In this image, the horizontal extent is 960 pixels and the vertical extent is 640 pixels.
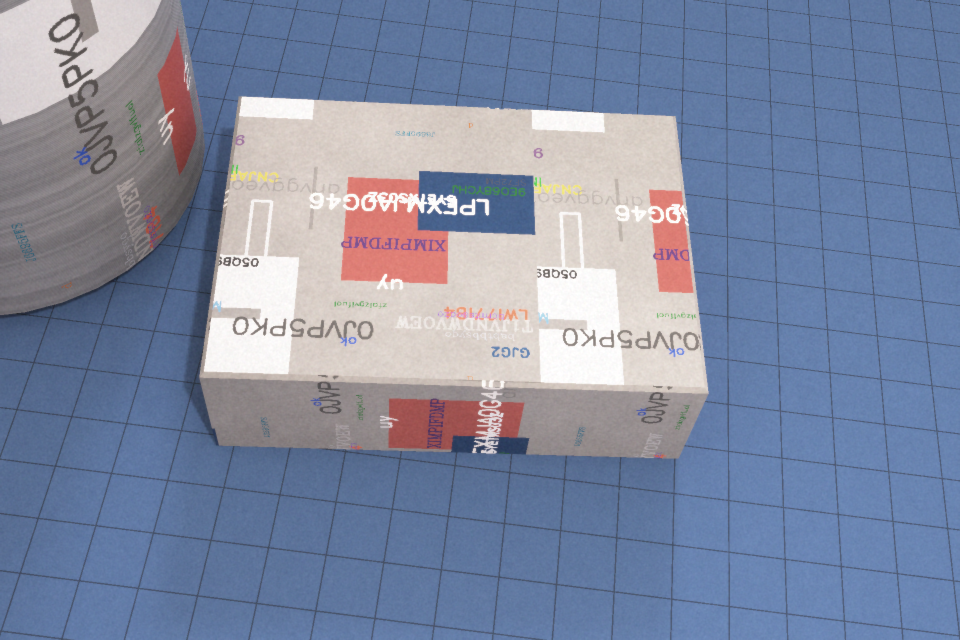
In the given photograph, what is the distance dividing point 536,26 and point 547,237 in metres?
0.09

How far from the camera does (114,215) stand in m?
0.23

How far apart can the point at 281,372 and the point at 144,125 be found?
0.175 ft

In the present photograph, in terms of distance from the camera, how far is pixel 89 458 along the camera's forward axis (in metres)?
0.23

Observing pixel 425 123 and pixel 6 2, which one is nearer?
pixel 6 2

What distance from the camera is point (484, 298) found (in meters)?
0.22

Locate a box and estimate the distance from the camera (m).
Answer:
(453, 282), 0.220 m

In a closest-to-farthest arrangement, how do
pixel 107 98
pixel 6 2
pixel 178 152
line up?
pixel 6 2, pixel 107 98, pixel 178 152

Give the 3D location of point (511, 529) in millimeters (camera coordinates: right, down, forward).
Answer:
(6, 39, 224)

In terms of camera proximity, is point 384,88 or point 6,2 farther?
point 384,88

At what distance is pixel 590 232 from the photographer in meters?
0.23

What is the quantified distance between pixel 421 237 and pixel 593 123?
0.04 metres

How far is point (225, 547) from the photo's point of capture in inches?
8.61

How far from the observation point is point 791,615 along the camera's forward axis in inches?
8.63

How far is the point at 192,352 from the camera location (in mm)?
240

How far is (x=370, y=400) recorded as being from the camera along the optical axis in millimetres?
214

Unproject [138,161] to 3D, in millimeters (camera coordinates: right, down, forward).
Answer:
(-63, -29, 225)

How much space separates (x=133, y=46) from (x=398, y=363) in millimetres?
70
